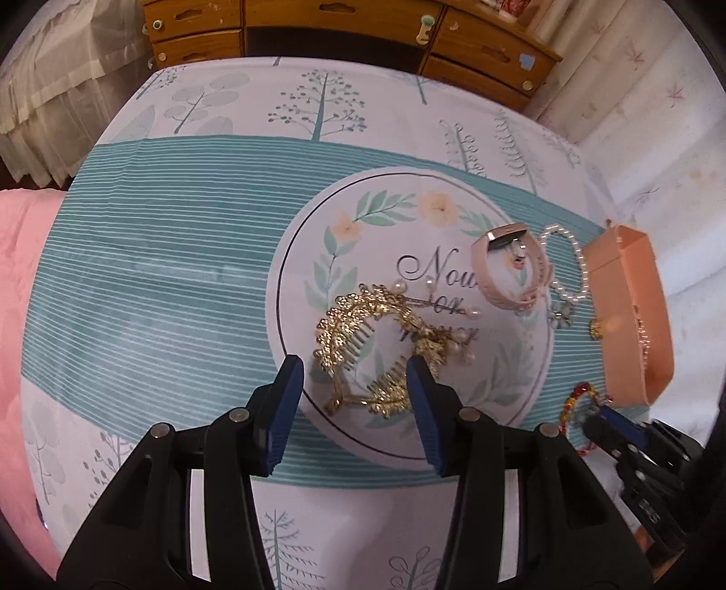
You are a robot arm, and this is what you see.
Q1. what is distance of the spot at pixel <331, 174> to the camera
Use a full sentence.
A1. The spot at pixel <331, 174> is at a depth of 19cm.

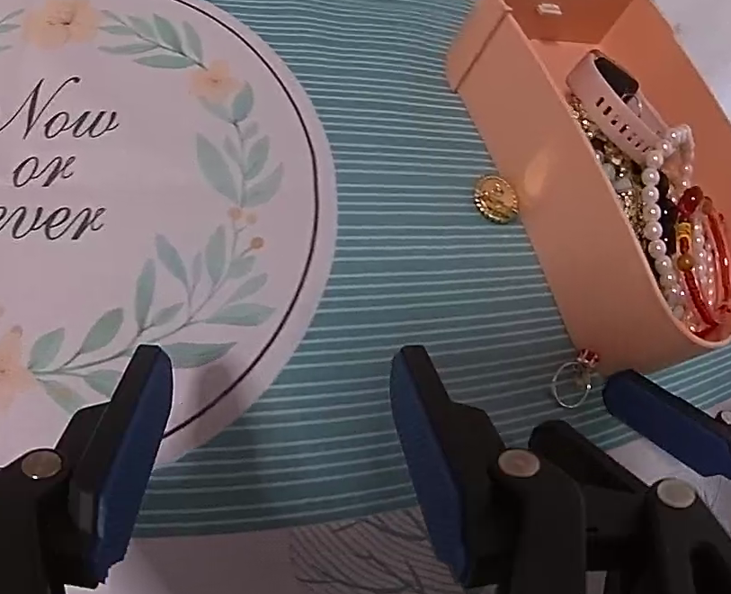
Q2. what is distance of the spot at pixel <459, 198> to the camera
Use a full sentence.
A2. The spot at pixel <459, 198> is at a depth of 21cm.

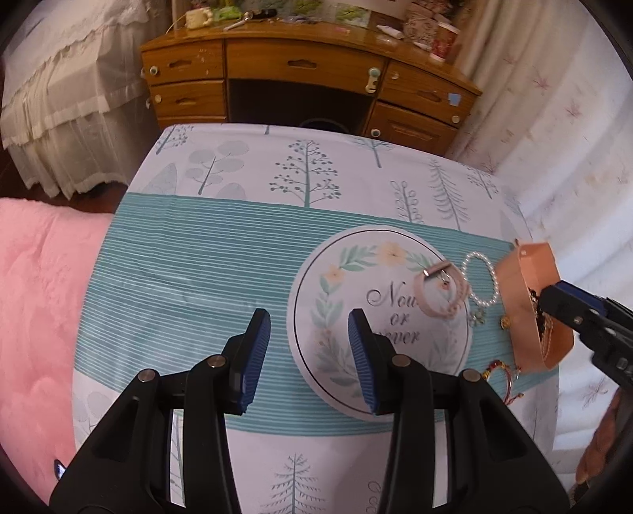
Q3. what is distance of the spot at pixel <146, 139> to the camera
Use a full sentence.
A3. The spot at pixel <146, 139> is at a depth of 84cm.

